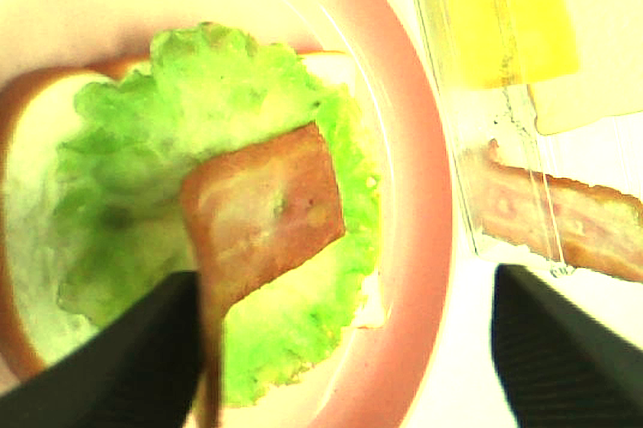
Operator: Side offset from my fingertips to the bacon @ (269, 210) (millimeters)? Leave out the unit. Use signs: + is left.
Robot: +21
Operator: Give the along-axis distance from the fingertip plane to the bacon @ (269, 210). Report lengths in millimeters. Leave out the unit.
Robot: 60
